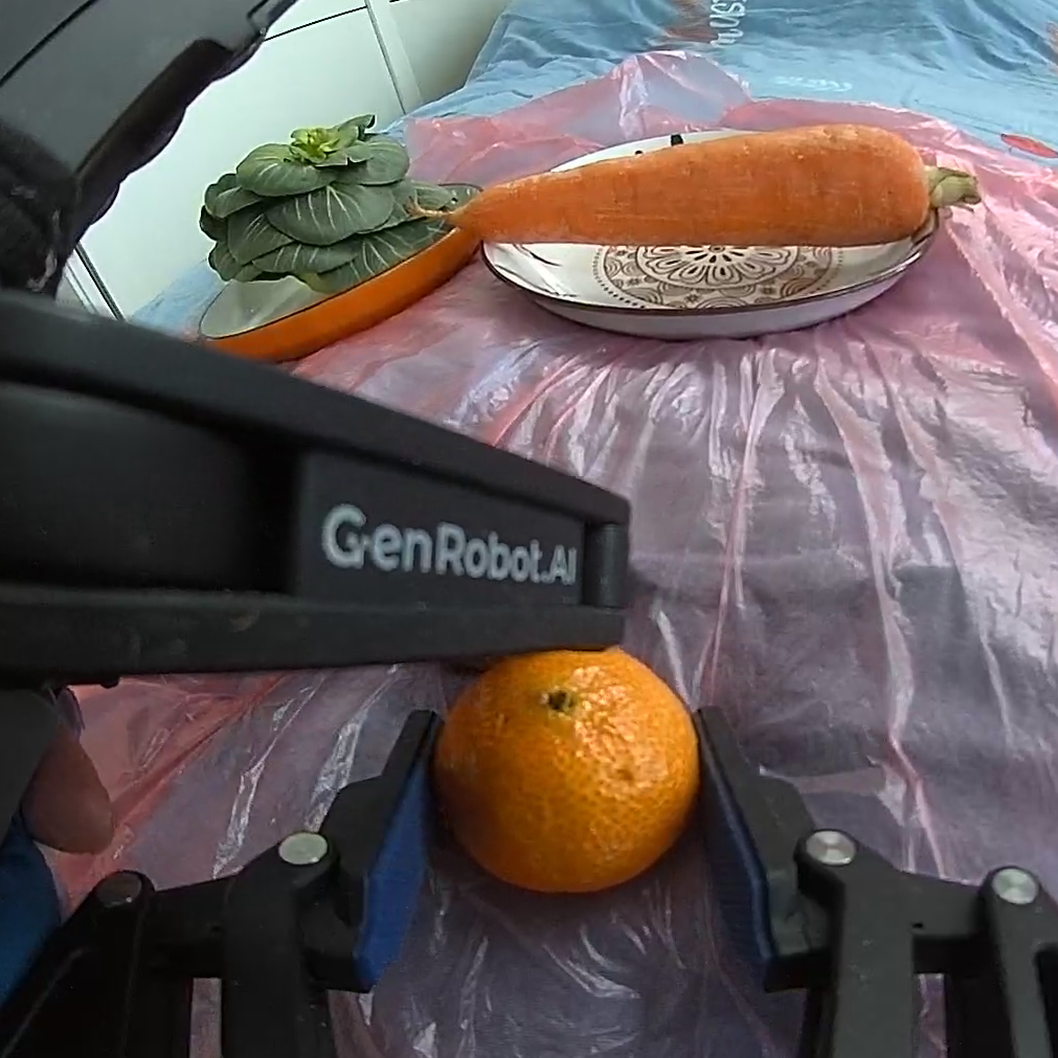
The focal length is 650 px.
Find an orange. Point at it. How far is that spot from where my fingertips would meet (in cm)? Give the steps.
Where the fingertips would meet: at (569, 737), depth ~ 12.9 cm
Orange: at (563, 761), depth ~ 9.3 cm
Forward = object depth - fingertip depth = 9.3 - 12.9 = -3.6 cm
Right of the fingertips ~ -0.1 cm
Down from the fingertips ~ -0.7 cm
Distance = sqrt(forward**2 + right**2 + down**2) = sqrt((-3.6)**2 + (-0.1)**2 + (-0.7)**2) = 3.7 cm
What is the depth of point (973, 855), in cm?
8.2
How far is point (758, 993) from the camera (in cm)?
8.2
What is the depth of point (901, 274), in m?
0.190
